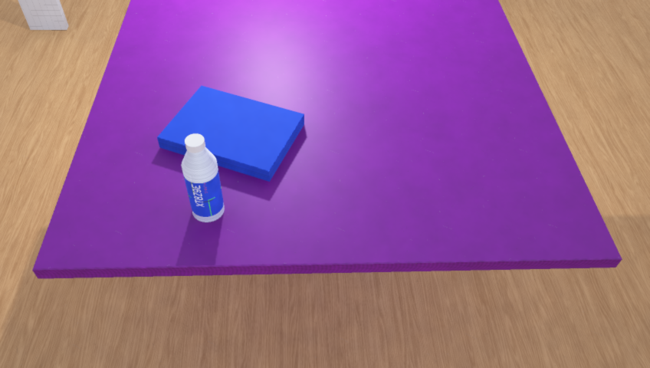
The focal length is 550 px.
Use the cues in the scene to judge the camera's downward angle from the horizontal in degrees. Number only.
48
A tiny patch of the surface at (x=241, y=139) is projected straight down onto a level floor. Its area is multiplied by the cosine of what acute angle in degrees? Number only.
0
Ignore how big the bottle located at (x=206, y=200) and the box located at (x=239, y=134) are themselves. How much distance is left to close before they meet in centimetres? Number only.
7
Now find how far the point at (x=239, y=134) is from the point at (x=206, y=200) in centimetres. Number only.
20
